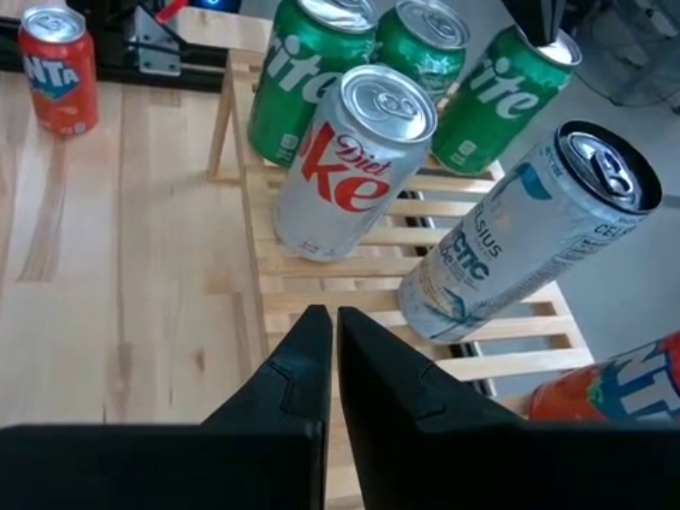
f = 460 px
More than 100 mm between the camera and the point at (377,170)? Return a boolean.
true

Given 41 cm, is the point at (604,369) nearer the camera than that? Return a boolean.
true

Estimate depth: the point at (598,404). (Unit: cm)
26.3

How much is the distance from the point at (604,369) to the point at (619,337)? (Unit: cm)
186.9

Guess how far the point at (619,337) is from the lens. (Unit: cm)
187.4

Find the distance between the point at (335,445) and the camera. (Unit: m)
0.262

